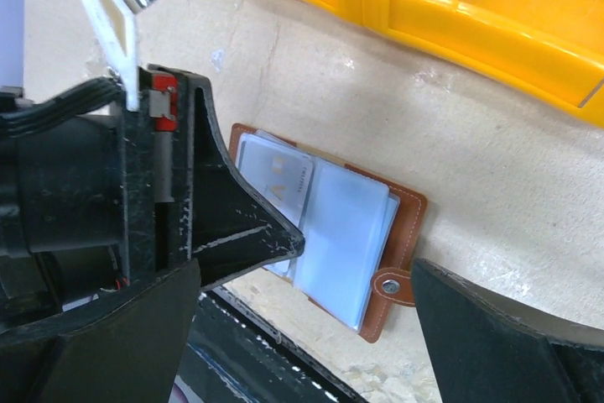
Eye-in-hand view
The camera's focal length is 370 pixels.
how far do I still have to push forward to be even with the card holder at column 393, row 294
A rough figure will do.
2 centimetres
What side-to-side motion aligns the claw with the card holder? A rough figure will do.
Right 5 centimetres
